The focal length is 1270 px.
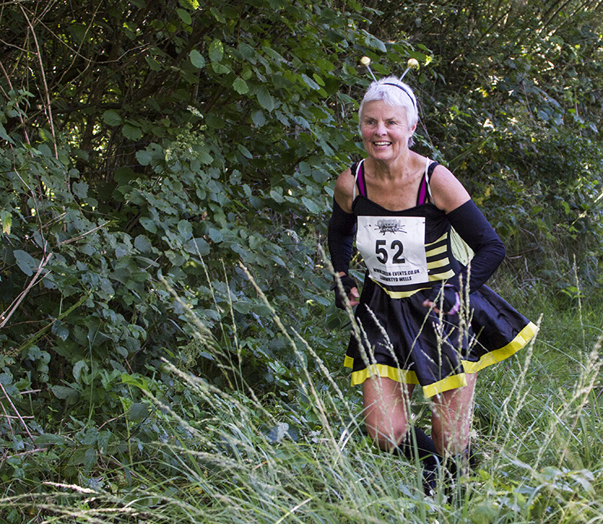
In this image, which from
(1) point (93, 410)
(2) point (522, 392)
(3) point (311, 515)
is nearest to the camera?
(3) point (311, 515)

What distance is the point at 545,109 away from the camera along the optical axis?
1436cm

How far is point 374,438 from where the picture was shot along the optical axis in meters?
4.72

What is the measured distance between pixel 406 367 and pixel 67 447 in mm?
1457

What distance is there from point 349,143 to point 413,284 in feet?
7.68

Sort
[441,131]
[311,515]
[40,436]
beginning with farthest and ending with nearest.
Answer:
1. [441,131]
2. [40,436]
3. [311,515]

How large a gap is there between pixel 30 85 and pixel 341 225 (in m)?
3.17

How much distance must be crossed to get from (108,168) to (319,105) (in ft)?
4.69

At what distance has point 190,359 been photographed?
533 cm

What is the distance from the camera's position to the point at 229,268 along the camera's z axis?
7320mm

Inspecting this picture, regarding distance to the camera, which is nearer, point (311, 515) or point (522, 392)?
point (311, 515)

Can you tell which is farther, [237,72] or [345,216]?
[237,72]

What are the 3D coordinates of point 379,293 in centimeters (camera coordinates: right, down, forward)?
(32, 13, 522)

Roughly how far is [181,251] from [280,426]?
5.95 feet

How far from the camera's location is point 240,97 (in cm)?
762

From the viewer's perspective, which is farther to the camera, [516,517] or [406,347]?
[406,347]

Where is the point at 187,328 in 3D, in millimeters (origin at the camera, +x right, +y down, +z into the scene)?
(-521, 304, 5785)

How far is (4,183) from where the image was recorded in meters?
5.57

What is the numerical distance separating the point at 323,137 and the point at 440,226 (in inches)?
88.3

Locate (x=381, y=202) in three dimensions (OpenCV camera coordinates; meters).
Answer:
(0.32, -0.24, 5.15)

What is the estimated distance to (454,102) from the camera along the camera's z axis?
521 inches

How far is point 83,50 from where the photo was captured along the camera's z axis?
26.8 feet

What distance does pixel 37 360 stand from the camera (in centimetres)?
658
